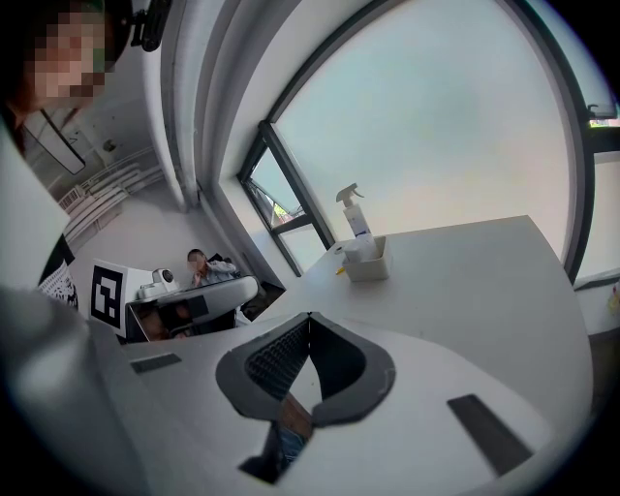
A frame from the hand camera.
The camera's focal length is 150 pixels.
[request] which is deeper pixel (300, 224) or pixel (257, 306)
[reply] Pixel (257, 306).
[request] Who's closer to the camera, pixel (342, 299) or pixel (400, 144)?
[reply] Pixel (342, 299).
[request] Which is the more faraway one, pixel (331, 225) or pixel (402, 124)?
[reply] Pixel (331, 225).
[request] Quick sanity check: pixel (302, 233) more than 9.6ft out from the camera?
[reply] Nope.
